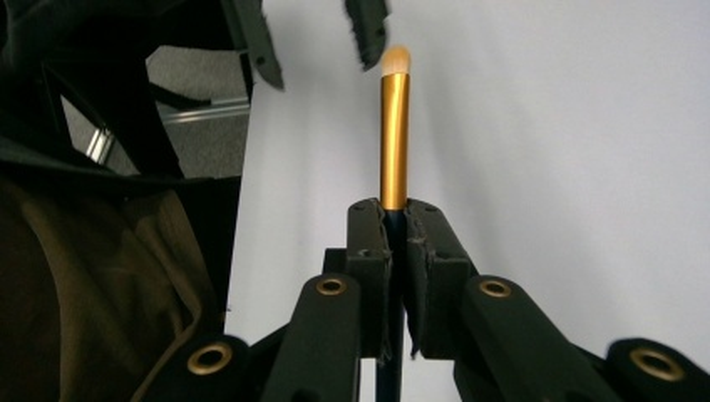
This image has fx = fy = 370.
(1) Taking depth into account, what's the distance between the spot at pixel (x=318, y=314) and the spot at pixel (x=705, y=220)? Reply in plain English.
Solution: Measured in 3D, the distance from the spot at pixel (x=318, y=314) to the spot at pixel (x=705, y=220) is 26.1 centimeters.
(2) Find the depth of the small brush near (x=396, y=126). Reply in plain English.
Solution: The camera depth at the small brush near (x=396, y=126) is 8.3 centimeters.
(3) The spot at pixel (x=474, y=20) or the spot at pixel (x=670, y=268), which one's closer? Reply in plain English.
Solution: In this photo, of the spot at pixel (x=670, y=268) and the spot at pixel (x=474, y=20), the one closer to the camera is the spot at pixel (x=670, y=268).
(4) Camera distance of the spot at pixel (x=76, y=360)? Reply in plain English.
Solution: From the viewpoint of this photo, the spot at pixel (x=76, y=360) is 24.3 centimeters away.
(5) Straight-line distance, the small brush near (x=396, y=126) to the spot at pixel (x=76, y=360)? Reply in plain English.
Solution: Going straight from the small brush near (x=396, y=126) to the spot at pixel (x=76, y=360) covers 28.3 centimeters.
